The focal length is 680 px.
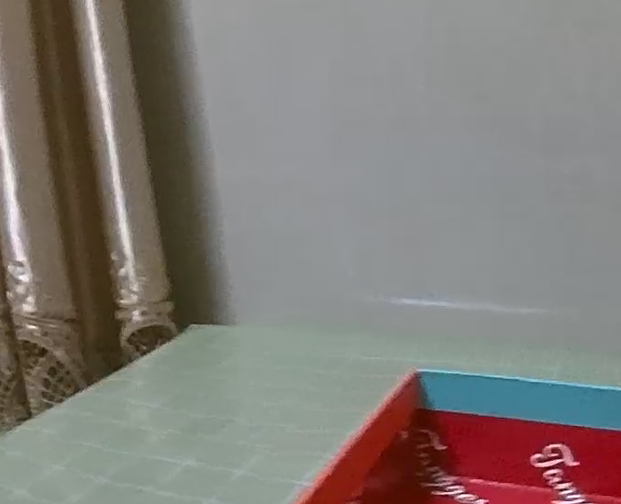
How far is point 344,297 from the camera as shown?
0.665 meters

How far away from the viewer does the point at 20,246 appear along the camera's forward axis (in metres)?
0.626

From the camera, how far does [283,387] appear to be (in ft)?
1.595

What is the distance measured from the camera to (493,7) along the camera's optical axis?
55.7 cm

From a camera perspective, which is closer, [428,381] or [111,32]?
[428,381]

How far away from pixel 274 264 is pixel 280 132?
13.3 cm

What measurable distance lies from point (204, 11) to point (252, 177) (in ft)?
0.607

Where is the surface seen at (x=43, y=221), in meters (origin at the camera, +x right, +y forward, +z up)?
(-0.258, 0.640, 0.037)

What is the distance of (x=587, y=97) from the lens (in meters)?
0.534

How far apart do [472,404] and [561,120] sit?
0.321 meters

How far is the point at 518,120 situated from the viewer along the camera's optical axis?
0.565 m

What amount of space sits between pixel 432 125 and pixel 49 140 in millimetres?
366

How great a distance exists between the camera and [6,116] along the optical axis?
0.613 metres

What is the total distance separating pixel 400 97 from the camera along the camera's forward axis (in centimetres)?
60.9

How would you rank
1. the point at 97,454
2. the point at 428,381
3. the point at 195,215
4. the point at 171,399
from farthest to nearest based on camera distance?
the point at 195,215 > the point at 171,399 > the point at 97,454 > the point at 428,381

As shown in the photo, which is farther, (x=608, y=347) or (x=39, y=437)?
(x=608, y=347)

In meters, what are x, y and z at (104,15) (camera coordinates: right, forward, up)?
(-0.196, 0.644, 0.247)

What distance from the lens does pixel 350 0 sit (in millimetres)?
614

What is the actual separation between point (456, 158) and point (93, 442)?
0.383m

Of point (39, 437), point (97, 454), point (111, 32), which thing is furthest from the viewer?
point (111, 32)

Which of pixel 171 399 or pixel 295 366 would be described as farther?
pixel 295 366

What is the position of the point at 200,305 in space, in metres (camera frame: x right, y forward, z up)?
(-0.120, 0.742, -0.058)

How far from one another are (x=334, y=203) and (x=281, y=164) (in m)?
0.068
